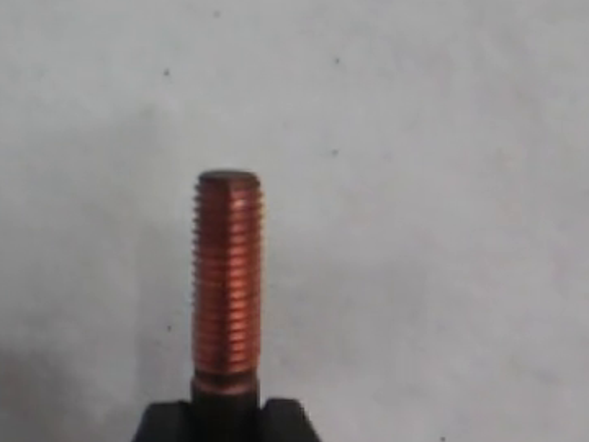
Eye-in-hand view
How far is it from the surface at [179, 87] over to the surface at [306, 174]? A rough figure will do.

approximately 27mm

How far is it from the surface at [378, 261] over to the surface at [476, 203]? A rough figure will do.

approximately 21mm

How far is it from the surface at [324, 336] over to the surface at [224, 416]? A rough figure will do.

approximately 49mm

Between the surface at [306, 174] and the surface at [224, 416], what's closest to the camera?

the surface at [224, 416]

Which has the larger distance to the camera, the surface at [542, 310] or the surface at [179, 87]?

the surface at [542, 310]

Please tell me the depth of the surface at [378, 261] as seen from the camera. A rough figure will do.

approximately 149mm

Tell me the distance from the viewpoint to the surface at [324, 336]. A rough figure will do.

approximately 151mm

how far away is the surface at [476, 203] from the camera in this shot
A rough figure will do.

approximately 151mm

